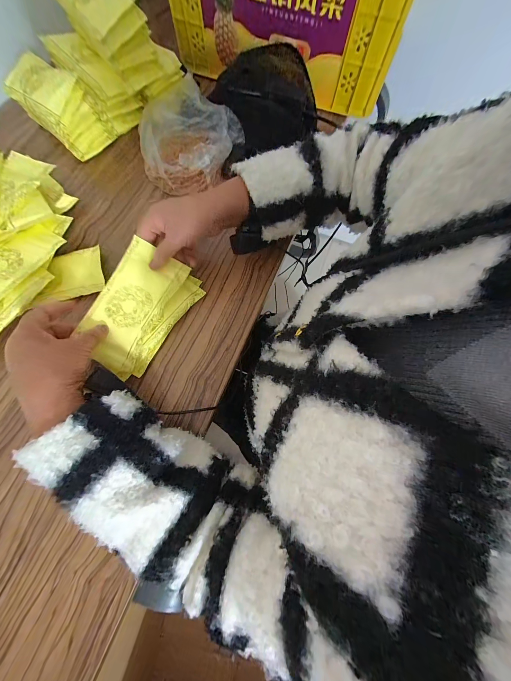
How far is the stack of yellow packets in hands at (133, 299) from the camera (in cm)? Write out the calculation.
Opposite edges: (178, 260), (109, 371)
Real size ≈ 18.2 cm
Apparent size = √((178 − 109)² + (371 − 260)²) = 131 px
Focal length ≈ 240 px
Depth = focal length × real size ÷ apparent size = 240 × 18.2 ÷ 131 = 33.3 cm
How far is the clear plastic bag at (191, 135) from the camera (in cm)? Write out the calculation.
Opposite edges: (224, 105), (153, 185)
Real size ≈ 19.3 cm
Apparent size = √((224 − 153)² + (185 − 105)²) = 107 px
Depth = focal length × real size ÷ apparent size = 240 × 19.3 ÷ 107 = 43.3 cm
